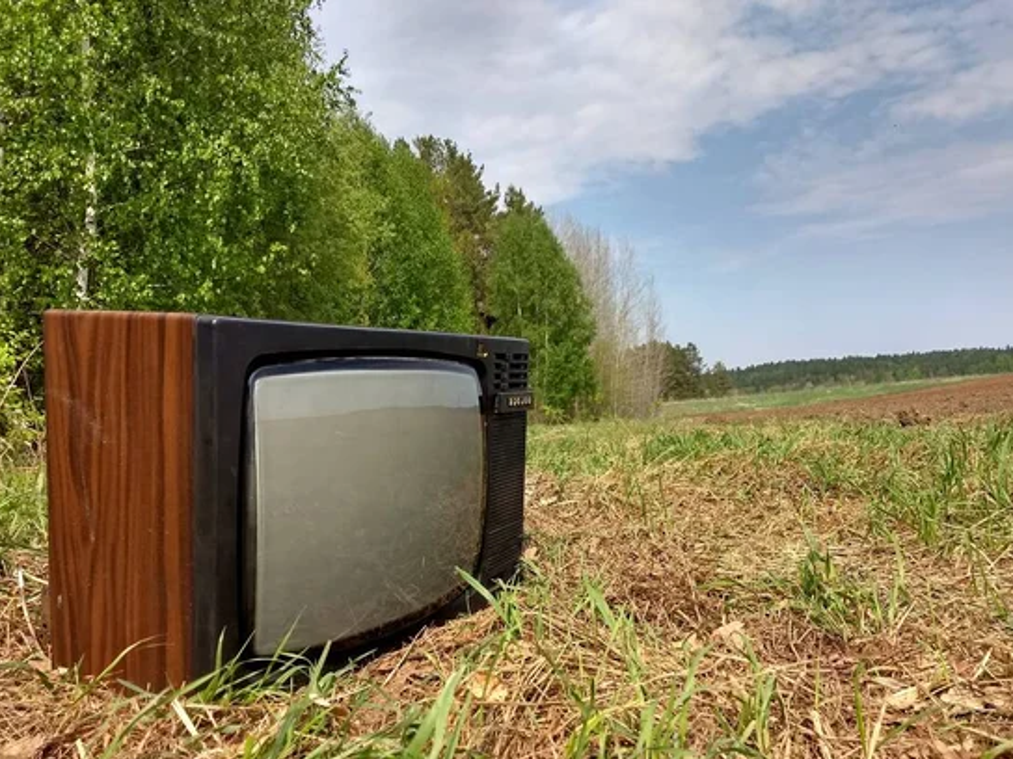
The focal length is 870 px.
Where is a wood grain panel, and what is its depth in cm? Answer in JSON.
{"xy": [120, 493], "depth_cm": 119.9}
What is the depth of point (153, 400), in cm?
117.0
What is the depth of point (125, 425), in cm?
119.1
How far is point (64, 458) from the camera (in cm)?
123.0
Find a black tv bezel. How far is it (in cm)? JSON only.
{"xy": [228, 447], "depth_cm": 117.3}
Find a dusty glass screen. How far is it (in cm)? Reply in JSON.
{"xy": [360, 495], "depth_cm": 131.7}
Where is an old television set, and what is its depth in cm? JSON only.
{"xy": [269, 486], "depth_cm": 120.7}
